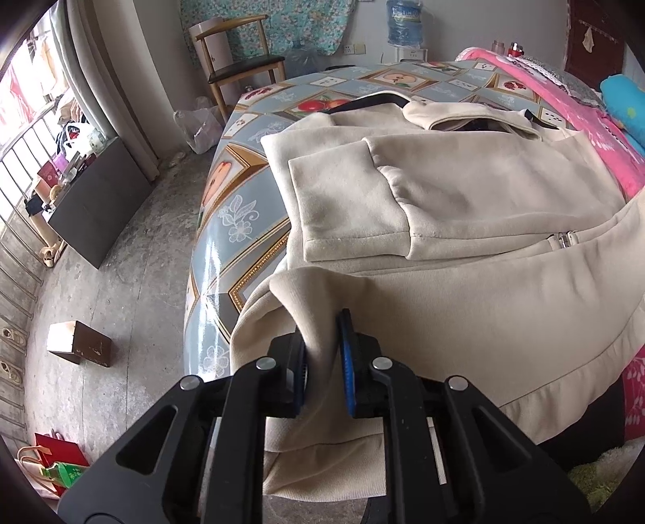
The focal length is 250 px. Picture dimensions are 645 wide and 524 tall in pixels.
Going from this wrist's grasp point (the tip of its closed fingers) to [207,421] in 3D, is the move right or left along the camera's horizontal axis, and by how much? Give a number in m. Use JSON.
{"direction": "left", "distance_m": 0.035}

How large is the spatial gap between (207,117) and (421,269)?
4.925 ft

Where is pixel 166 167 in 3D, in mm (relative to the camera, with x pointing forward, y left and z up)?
(1232, 975, 547)

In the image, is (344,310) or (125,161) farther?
(125,161)

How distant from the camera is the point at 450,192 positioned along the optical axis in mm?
174

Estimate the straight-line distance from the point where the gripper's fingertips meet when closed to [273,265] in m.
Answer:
0.062

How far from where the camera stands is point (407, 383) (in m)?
0.064

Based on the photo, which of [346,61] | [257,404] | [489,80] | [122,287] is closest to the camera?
[257,404]

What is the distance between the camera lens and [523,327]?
0.358 feet

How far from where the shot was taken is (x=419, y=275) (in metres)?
0.131

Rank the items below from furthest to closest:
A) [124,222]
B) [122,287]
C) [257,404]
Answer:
[124,222], [122,287], [257,404]

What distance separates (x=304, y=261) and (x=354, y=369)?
0.252 ft

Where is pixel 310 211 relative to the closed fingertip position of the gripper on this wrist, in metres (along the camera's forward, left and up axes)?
(0.029, 0.009, 0.064)

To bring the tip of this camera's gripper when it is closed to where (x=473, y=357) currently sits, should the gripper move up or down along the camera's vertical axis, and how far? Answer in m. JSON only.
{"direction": "down", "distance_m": 0.020}

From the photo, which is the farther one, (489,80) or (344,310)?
(489,80)

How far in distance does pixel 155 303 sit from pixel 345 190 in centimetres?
85.1

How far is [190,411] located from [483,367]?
13.6 centimetres

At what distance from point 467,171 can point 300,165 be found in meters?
0.153

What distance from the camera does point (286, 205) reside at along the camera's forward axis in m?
0.187

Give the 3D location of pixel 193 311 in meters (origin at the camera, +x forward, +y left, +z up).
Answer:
(0.178, 0.106, -0.044)

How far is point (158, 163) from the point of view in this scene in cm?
127.0

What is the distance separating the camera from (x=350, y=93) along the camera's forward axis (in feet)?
1.152

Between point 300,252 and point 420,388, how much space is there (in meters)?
0.100

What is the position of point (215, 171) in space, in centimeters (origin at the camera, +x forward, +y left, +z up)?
(28.7, 14.1, 11.0)

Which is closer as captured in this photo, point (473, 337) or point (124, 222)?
point (473, 337)

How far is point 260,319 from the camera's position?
0.376 feet

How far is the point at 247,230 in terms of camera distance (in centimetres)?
19.5
